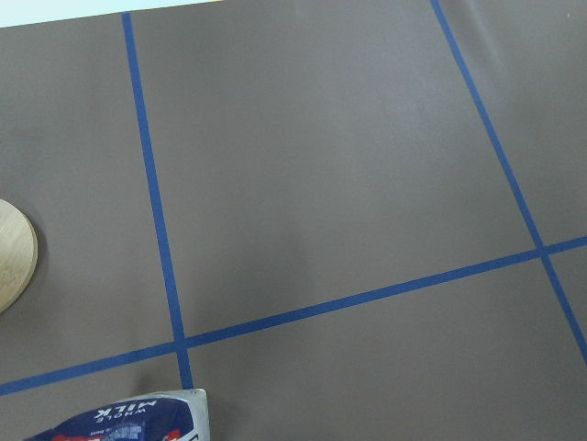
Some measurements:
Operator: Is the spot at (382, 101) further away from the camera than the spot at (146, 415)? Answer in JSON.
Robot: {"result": true}
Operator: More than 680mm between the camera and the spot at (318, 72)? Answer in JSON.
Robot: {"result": false}
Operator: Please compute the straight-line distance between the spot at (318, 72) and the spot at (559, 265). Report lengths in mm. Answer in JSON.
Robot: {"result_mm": 355}
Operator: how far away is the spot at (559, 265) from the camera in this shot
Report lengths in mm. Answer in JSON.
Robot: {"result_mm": 471}
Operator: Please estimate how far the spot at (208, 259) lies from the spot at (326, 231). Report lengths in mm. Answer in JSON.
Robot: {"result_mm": 127}
